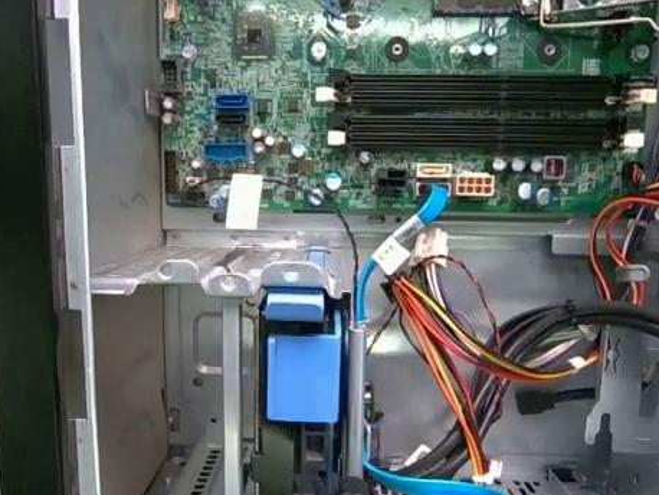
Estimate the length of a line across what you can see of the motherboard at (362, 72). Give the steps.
Physical size ≈ 24.3 cm
Opposite edges: (163, 72), (649, 72)
Size in the image = 649 − 163 = 486 px
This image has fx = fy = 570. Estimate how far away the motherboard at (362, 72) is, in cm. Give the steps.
Depth = focal length × physical size / size in the image = 570 × 24.3 / 486 = 28.5 cm
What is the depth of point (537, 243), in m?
0.306
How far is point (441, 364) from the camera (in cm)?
25.0
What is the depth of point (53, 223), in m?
0.152
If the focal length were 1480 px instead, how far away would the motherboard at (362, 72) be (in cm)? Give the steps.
Depth = focal length × physical size / size in the image = 1480 × 24.3 / 486 = 74.0 cm
